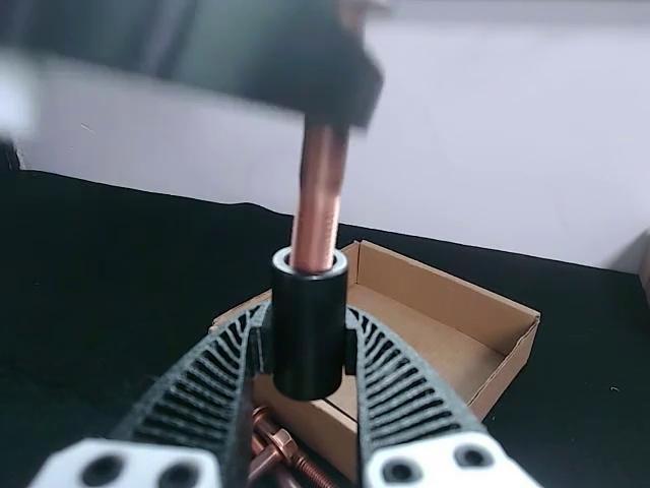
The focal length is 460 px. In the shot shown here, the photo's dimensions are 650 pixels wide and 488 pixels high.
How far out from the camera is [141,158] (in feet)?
1.988

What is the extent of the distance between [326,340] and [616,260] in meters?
0.406

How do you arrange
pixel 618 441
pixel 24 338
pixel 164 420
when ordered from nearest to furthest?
1. pixel 164 420
2. pixel 618 441
3. pixel 24 338

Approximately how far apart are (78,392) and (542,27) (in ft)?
1.466

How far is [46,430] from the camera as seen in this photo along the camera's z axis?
0.294 meters

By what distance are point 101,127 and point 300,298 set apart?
590 millimetres

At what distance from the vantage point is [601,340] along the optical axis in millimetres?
345

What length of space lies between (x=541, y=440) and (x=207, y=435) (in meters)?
0.249

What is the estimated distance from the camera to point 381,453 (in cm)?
7.6

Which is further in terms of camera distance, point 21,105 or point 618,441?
point 21,105

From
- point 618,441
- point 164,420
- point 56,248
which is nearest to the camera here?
point 164,420

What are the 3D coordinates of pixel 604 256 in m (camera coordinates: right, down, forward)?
(0.260, 0.017, 0.424)

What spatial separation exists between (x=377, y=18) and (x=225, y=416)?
0.406 m

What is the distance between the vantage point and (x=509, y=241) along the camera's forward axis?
1.484ft

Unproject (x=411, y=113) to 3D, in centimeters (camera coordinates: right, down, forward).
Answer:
(8.7, -11.9, 44.2)

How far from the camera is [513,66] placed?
0.391m

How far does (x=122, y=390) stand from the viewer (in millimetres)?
323

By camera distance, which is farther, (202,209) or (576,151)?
(202,209)

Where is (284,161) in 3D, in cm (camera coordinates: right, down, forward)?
(-4.1, -8.8, 52.8)

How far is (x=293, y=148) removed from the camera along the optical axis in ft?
1.695

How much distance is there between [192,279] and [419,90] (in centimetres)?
28.5

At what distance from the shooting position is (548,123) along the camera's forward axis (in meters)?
0.397

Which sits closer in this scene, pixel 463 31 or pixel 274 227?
pixel 463 31
